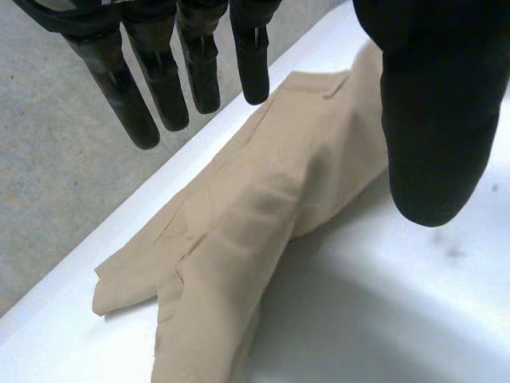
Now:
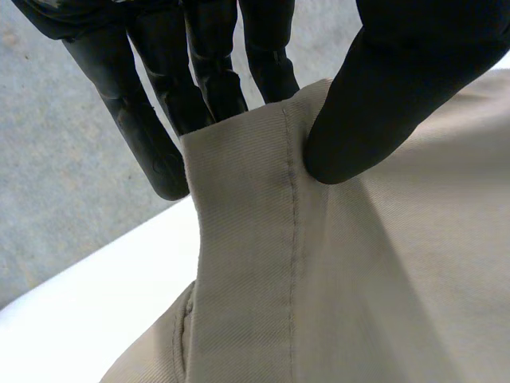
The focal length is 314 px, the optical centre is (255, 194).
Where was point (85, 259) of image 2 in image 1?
[54, 270]
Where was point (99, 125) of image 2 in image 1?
[29, 140]
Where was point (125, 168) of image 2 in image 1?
[68, 176]
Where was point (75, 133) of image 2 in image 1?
[6, 154]
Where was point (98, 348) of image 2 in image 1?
[86, 341]
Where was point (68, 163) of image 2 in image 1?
[9, 185]
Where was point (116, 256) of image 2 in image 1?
[83, 260]
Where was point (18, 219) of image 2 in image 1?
out of view
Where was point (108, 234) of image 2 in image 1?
[70, 242]
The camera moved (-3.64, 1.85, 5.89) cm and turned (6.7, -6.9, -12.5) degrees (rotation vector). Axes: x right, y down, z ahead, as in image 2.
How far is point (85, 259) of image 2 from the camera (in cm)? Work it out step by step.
Same point in image 1: (54, 270)
Lens distortion: small
Corrected for the turn = (54, 270) rotated by (-6.7, 6.9, 12.5) degrees = (84, 263)
Shift in y = 263 - 259 = 4 px, too small to triangulate
Depth by eye ~ 64.0 cm
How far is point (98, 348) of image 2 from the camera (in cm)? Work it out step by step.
Same point in image 1: (86, 341)
Lens distortion: small
Corrected for the turn = (86, 341) rotated by (-6.7, 6.9, 12.5) degrees = (93, 340)
Shift in y = 340 - 348 = -8 px, too small to triangulate
Depth by eye ~ 32.4 cm
